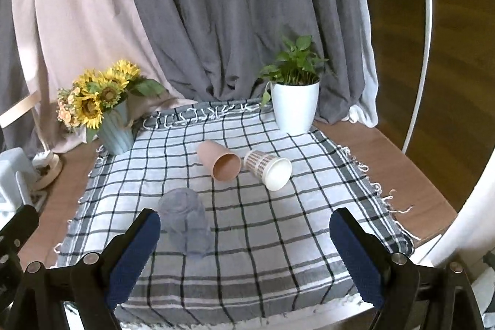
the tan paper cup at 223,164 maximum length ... 11.9 centimeters
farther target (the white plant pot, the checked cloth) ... the white plant pot
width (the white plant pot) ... 12.2 centimeters
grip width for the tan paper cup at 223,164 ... 6.5 centimeters
